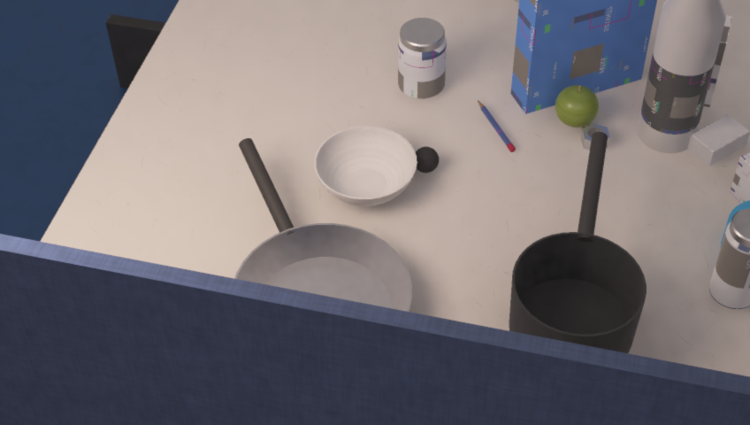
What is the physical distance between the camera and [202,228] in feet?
5.650

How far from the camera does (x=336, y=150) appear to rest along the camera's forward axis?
178.6cm

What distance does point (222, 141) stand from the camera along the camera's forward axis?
184.2cm

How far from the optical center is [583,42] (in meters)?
1.806

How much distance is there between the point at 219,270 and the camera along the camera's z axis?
1.670 meters

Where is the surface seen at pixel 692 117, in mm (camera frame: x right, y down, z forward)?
(466, -140, 1761)

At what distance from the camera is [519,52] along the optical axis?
1822mm

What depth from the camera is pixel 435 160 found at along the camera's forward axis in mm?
1768

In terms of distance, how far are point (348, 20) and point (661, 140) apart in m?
0.572

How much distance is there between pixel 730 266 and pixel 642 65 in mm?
460

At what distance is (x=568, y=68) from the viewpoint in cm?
183.5

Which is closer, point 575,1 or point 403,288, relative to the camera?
point 403,288

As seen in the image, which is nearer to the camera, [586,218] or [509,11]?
[586,218]

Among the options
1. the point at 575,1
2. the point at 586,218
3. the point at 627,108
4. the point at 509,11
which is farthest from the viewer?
the point at 509,11

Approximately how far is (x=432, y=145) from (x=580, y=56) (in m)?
0.263

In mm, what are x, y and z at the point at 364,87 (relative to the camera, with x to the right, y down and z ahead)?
(-16, -201, 1920)

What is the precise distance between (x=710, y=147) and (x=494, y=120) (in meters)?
0.324
